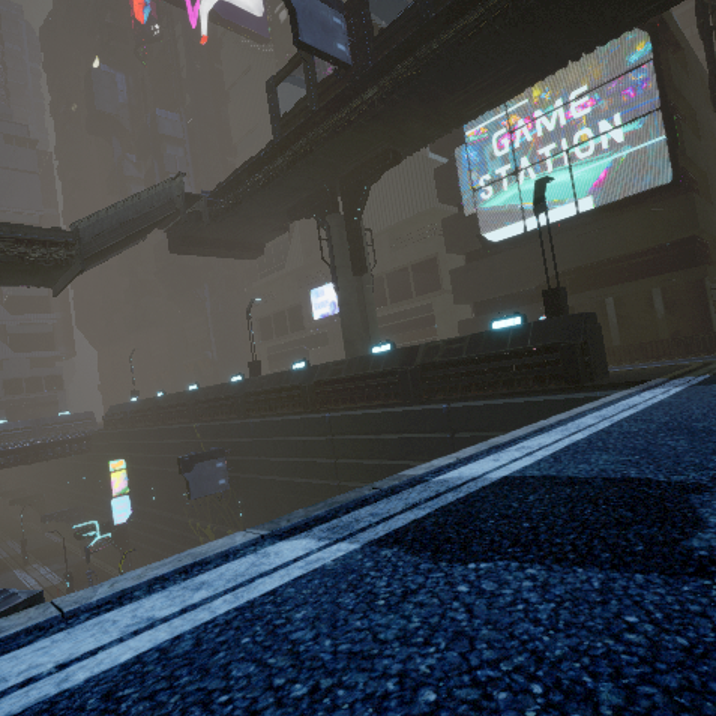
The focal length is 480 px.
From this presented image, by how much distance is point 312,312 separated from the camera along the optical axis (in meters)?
43.5

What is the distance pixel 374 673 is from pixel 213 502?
28674 millimetres

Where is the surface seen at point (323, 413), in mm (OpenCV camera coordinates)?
(-1465, 2373, 20458)

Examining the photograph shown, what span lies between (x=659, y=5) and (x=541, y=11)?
3889 mm

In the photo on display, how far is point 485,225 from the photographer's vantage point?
25527 mm

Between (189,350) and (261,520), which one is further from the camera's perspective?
(189,350)

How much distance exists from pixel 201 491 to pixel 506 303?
19041 mm

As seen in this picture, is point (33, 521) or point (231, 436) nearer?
point (231, 436)

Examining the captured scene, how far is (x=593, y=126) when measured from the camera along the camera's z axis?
70.0 feet

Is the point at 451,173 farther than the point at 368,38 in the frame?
Yes

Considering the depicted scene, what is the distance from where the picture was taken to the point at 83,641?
7.41 feet

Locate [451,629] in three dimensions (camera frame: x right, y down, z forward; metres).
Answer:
(0.37, 1.07, 1.88)

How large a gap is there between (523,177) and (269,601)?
2529 centimetres

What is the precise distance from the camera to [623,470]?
3.81 meters

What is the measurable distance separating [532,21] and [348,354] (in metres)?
14.3

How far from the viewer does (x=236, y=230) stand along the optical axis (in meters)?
29.2

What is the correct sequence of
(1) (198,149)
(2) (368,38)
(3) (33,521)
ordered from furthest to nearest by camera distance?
1. (3) (33,521)
2. (1) (198,149)
3. (2) (368,38)

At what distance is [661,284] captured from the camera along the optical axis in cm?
2014

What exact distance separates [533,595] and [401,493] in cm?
226

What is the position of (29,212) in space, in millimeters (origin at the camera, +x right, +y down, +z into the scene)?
(-53062, -23475, 78133)

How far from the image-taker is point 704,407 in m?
6.28

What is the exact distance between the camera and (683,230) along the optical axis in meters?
19.4

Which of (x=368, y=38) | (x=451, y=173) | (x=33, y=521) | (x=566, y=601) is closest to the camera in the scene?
(x=566, y=601)
